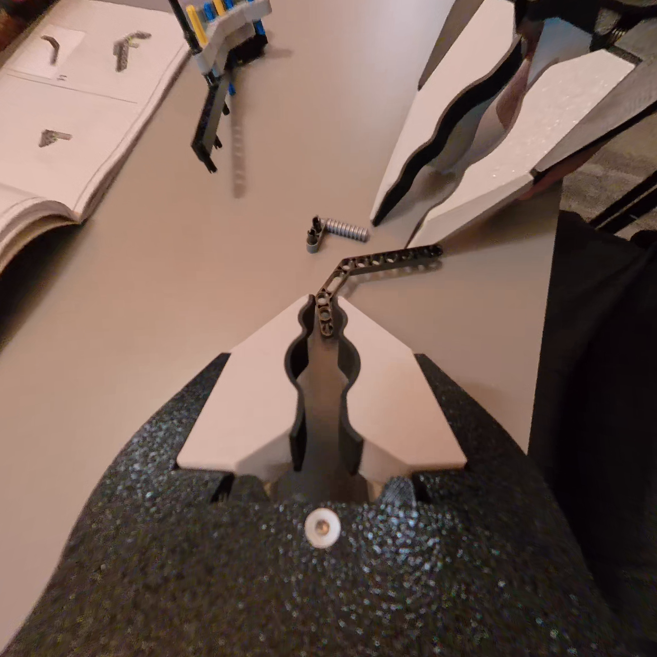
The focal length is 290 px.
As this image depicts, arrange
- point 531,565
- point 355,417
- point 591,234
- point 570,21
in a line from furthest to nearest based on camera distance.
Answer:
point 591,234 > point 570,21 > point 355,417 > point 531,565

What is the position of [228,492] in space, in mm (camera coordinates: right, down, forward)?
(-21, 35, 61)

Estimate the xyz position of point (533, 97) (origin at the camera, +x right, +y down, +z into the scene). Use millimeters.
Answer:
(83, -94, 119)

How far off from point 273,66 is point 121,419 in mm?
265

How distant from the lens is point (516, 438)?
143 mm

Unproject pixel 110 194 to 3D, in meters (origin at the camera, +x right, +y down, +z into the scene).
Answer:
(-0.141, -0.086, 0.186)

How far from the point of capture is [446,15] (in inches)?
9.47

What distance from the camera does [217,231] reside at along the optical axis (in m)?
0.178

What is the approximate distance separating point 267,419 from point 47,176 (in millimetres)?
230

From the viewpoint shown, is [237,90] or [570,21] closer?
[570,21]

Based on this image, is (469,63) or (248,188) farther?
(248,188)

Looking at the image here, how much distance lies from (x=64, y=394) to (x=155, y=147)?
0.547 feet

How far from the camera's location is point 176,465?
63 millimetres

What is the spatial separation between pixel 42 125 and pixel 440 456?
1.016ft

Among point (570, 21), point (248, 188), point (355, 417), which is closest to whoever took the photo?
point (355, 417)

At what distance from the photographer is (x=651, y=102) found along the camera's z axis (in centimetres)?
10.2

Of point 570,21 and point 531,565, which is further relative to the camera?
point 570,21

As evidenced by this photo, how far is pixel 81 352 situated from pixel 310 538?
0.169m

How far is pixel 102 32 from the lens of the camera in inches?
9.02

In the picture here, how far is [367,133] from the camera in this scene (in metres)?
0.202

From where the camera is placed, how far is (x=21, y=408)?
145 millimetres

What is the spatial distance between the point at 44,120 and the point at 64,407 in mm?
202

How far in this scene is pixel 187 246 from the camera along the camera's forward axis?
0.175 m
